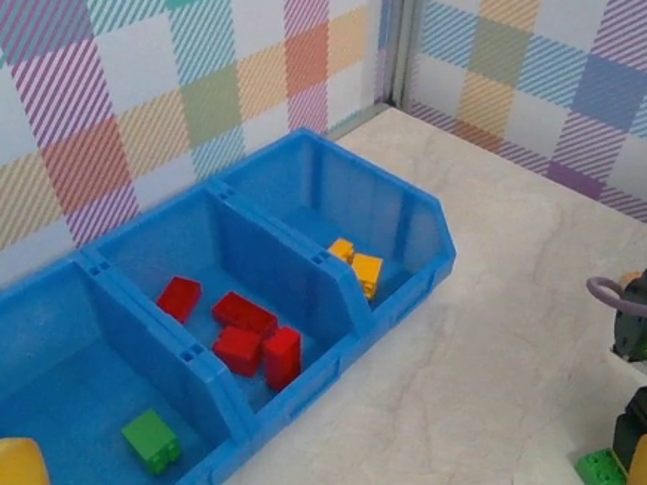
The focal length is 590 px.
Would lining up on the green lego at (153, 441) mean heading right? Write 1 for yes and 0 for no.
0

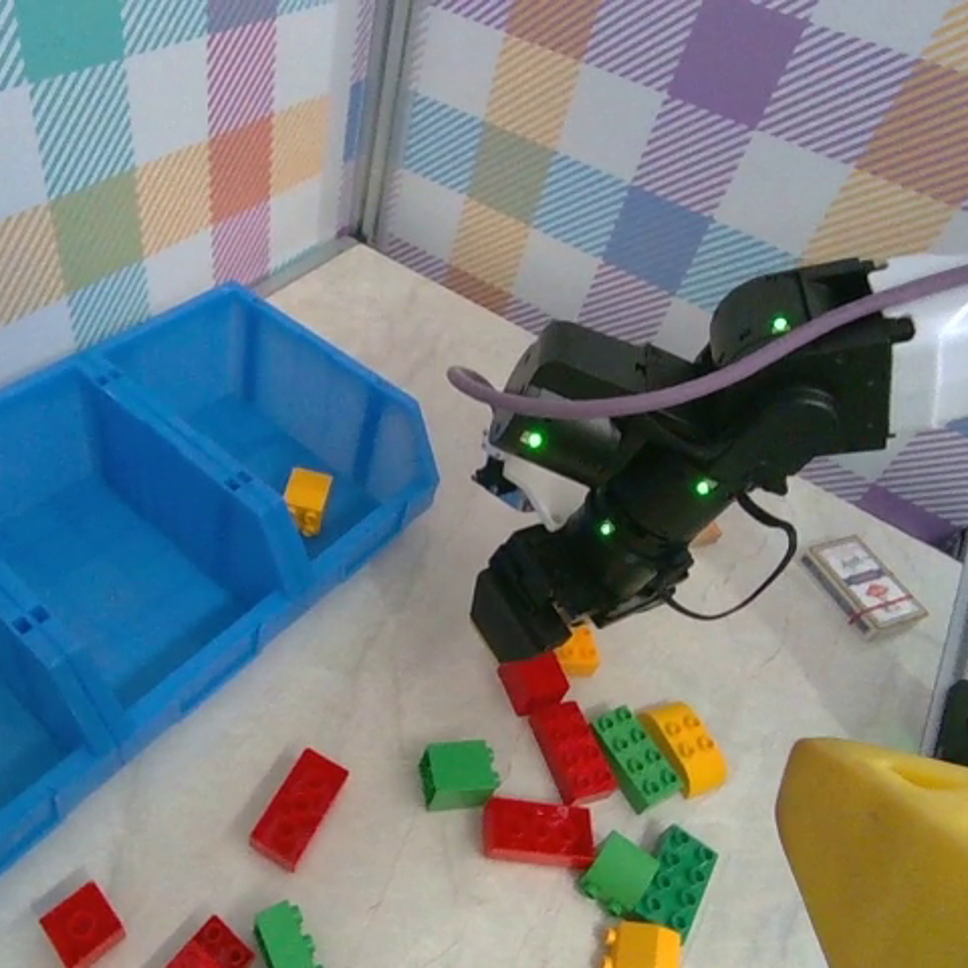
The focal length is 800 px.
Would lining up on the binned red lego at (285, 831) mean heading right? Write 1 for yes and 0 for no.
0

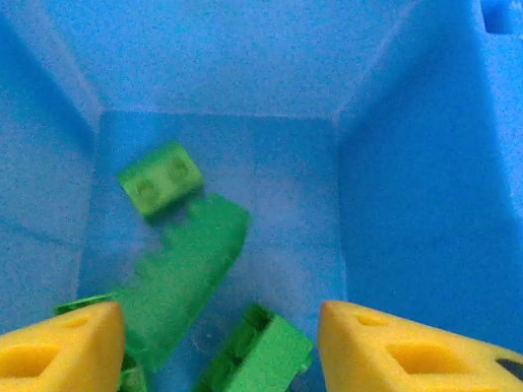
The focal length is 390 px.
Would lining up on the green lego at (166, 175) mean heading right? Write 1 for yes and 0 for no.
0

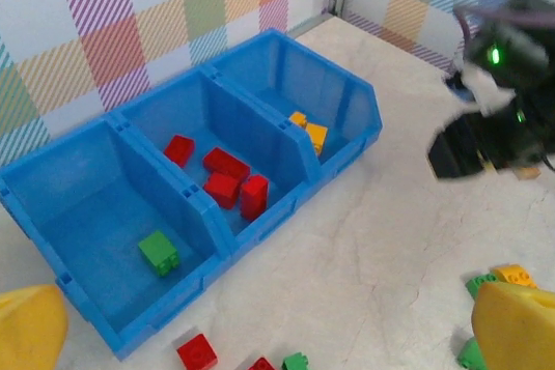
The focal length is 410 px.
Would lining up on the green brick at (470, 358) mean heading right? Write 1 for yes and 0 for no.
1

